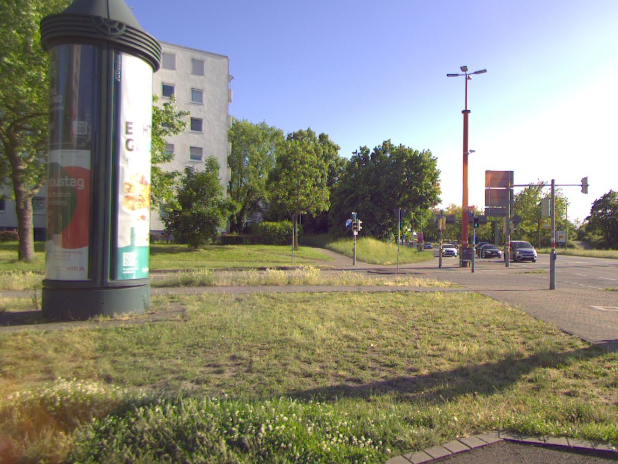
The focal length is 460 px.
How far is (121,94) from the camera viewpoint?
754 centimetres

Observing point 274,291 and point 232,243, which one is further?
point 232,243

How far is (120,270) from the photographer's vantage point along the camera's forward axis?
7607 mm

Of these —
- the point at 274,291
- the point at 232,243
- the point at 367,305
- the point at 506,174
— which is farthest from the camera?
the point at 232,243

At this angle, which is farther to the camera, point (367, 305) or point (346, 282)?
point (346, 282)

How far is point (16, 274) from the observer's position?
11.6m

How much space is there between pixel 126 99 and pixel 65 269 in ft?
8.70

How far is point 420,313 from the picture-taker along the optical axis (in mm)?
7849

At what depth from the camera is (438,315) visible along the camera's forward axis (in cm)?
789

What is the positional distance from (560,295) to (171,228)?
35.4 meters

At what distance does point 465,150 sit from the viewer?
2962 cm

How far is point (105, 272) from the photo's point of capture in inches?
292

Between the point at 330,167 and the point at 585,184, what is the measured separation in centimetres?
4323

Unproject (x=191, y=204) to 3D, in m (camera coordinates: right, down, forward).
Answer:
(-8.08, -1.85, 33.59)

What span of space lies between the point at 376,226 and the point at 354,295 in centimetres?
4175

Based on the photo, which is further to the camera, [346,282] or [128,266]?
[346,282]

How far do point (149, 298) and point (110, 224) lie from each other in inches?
56.2

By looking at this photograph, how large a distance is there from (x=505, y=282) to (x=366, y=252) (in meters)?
22.1

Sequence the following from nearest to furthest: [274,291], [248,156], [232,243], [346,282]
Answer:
[274,291]
[346,282]
[232,243]
[248,156]

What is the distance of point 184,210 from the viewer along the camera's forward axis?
32631 millimetres

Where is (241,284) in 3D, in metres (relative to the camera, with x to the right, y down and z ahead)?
(-1.56, 1.20, 11.16)

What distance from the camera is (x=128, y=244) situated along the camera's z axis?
304 inches

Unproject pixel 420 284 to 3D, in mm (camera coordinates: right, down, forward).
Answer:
(3010, 1361, 12140)
